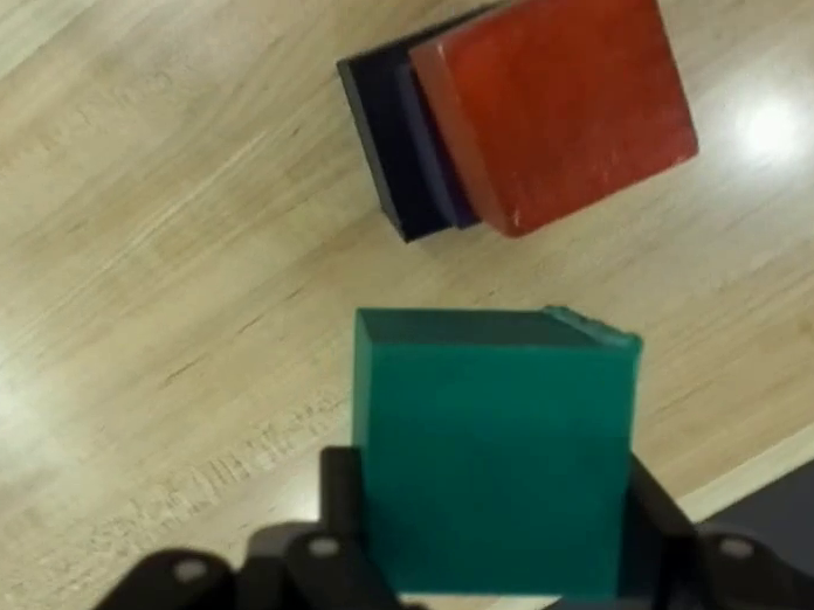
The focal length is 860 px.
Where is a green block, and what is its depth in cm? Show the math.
Location: (494, 444)
Endpoints: (355, 446), (630, 455)
Span in pixels = sqrt((630 - 355)**2 + (455 - 446)**2) = 275 px
Actual span ~ 4.6 cm
Depth = focal length * actual span / span in pixels = 860 * 4.6 / 275 = 14.4 cm
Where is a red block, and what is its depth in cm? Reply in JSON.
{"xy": [571, 105], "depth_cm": 20.1}
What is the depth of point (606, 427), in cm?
14.3
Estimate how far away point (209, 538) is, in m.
0.44
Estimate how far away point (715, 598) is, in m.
0.11
